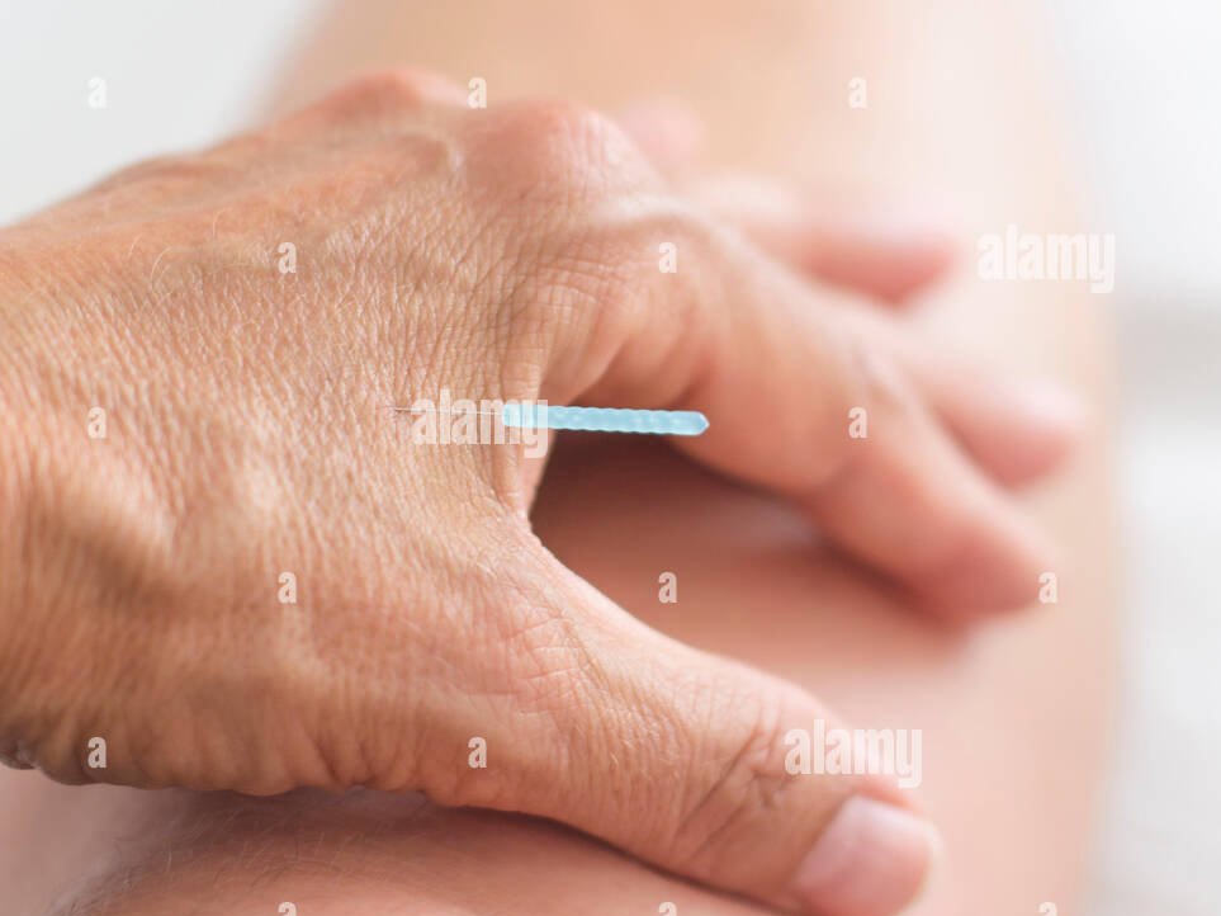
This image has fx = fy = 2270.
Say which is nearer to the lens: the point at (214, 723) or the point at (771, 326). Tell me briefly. I'd say the point at (214, 723).
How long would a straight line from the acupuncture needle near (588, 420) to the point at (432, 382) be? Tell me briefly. That's roughly 2.4 cm.
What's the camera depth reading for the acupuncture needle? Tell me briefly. About 29.9 cm from the camera.
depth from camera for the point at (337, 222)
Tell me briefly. Depth: 29.3 cm.
